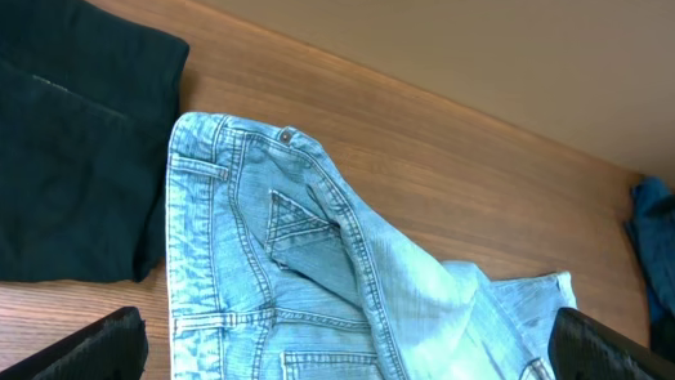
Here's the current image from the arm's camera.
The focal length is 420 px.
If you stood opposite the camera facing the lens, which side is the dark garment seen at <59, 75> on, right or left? right
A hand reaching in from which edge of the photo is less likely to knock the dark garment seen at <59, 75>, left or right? right
